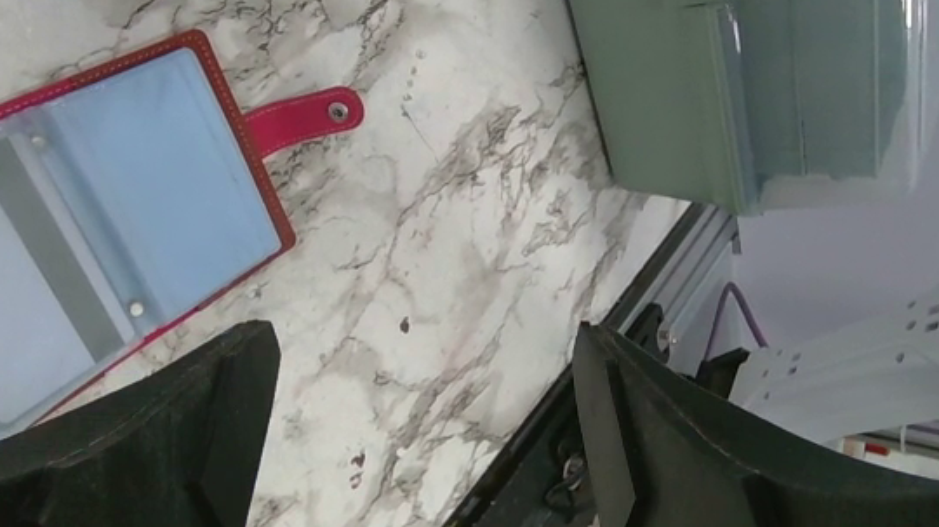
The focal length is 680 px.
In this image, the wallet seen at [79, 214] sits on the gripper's left.
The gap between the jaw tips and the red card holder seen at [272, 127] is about 19.4 centimetres.
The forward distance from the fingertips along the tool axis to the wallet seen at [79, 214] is 8.8 centimetres.
